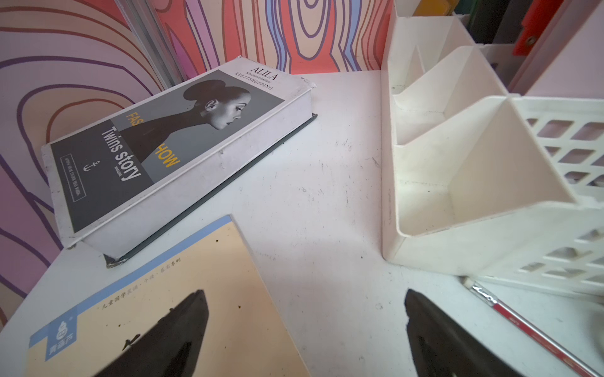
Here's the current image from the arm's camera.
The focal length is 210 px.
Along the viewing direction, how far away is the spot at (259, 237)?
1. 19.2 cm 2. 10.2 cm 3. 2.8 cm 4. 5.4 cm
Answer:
1
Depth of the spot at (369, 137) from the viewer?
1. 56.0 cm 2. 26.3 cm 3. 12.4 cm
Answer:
2
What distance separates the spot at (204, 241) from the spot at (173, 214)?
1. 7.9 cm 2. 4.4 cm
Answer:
2
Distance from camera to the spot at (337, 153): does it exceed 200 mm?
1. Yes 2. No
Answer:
1
